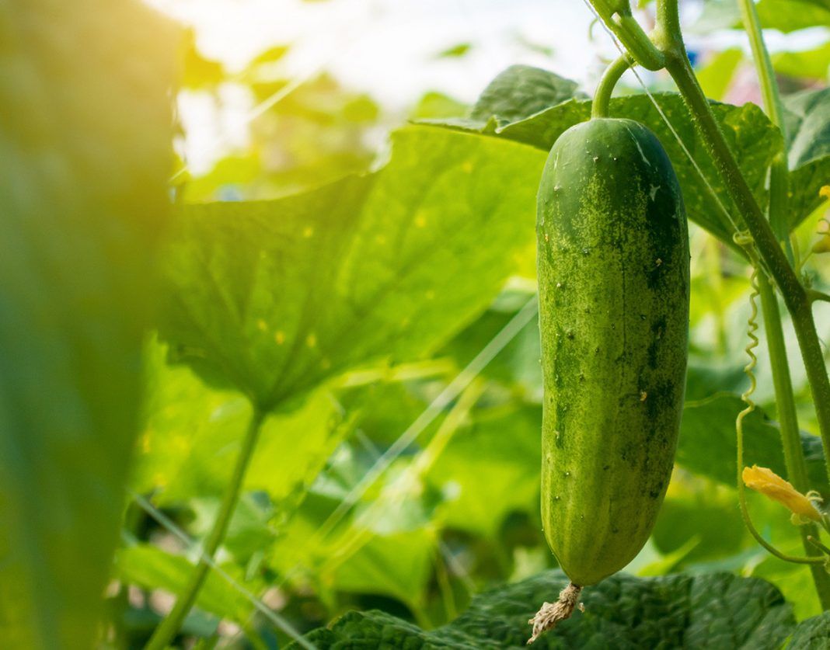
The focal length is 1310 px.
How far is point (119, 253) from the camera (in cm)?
26.1
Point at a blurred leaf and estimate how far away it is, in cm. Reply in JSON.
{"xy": [348, 266], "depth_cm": 59.2}
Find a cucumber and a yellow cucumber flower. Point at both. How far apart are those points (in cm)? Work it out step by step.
Cucumber: at (609, 340), depth ≈ 39.3 cm
Yellow cucumber flower: at (779, 491), depth ≈ 42.7 cm
Difference across the image ≈ 7.8 cm
Depth difference = 42.7 − 39.3 = 3.4 cm
Straight-line distance = √(difference across the image² + depth difference²) = √(7.8² + 3.4²) = 8.5 cm
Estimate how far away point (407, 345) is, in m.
0.634
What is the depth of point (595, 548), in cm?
39.8
